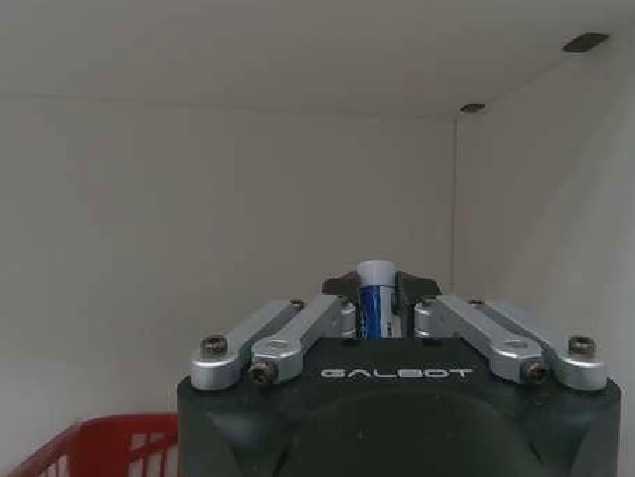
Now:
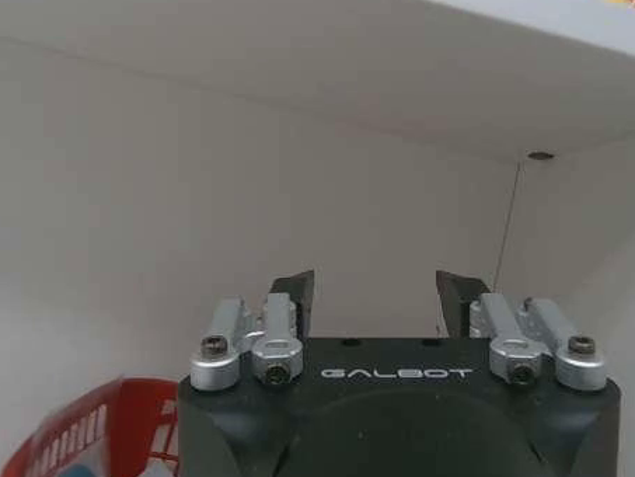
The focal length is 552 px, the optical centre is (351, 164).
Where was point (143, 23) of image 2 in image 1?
[14, 39]
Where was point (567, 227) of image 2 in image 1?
[508, 175]
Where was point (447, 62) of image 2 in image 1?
[345, 23]
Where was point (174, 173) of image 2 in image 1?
[97, 196]
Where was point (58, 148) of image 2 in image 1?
out of view
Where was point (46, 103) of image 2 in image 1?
out of view
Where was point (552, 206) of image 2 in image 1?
[491, 156]
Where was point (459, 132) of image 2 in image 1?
[384, 98]
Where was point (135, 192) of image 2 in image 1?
[58, 224]
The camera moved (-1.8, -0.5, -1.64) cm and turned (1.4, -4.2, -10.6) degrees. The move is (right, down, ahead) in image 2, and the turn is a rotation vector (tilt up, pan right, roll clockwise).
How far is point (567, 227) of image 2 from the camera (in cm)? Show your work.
Match in image 1: (508, 175)
Lens distortion: small
Without the rotation = (508, 175) rotated by (-1.4, 4.2, 10.6) degrees = (547, 222)
Shift in x = 547 - 567 = -20 px
Pixels from centre = 547 - 351 = 196 px
Depth = (focal length * move right - pixels from centre * move ahead) / shift = (552 * (-1.8) - 196 * (-1.64)) / (-20) = (-993.6 - (-321.44)) / (-20) = -672.16 / (-20) = 33.6 cm
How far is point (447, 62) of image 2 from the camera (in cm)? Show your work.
Match in image 1: (345, 23)
Lens distortion: small
Without the rotation = (345, 23) rotated by (-1.4, 4.2, 10.6) degrees = (410, 42)
Shift in x = 410 - 447 = -37 px
Pixels from centre = 410 - 351 = 59 px
Depth = (focal length * move right - pixels from centre * move ahead) / shift = (552 * (-1.8) - 59 * (-1.64)) / (-37) = (-993.6 - (-96.76)) / (-37) = -896.84 / (-37) = 24.2 cm
